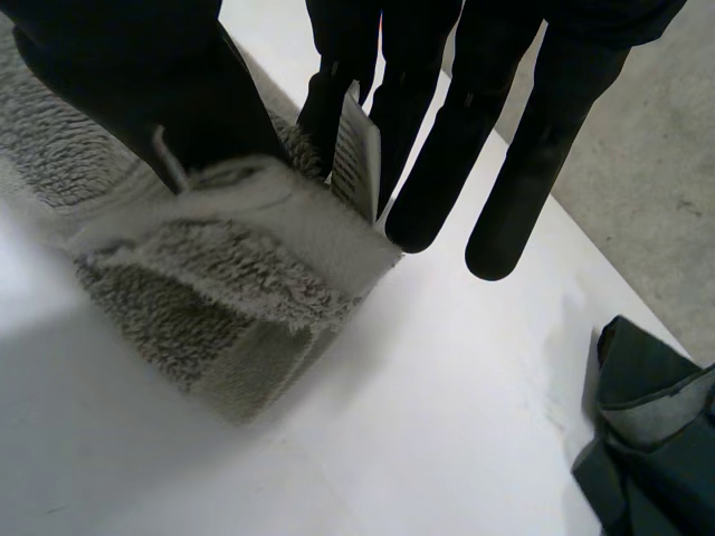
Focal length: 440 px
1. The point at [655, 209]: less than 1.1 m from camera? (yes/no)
yes
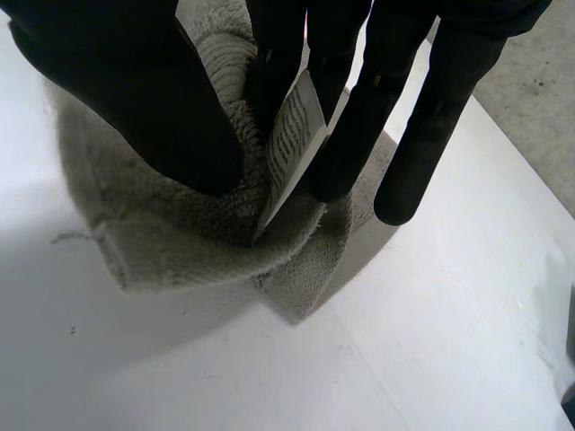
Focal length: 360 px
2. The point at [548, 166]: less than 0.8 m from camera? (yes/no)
yes
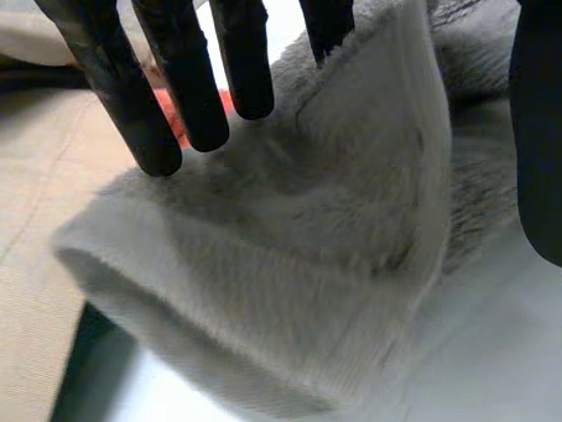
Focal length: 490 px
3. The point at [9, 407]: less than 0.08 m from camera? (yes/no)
no
